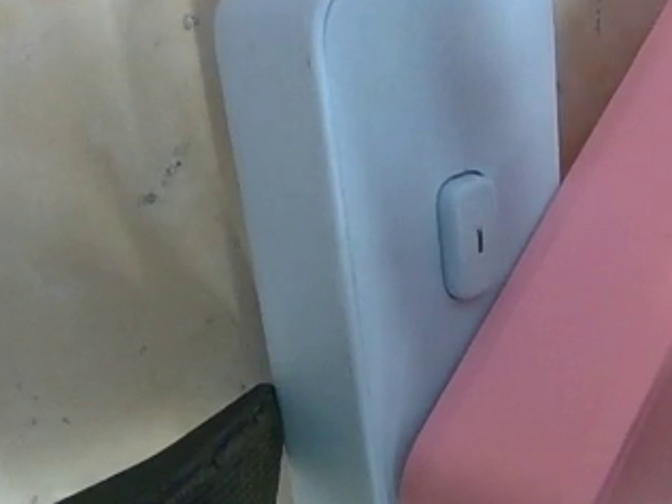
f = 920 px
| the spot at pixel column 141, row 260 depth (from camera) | 0.14 m. |
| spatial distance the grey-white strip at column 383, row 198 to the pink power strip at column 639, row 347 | 0.04 m. |
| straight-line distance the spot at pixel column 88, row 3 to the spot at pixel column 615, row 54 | 0.10 m. |
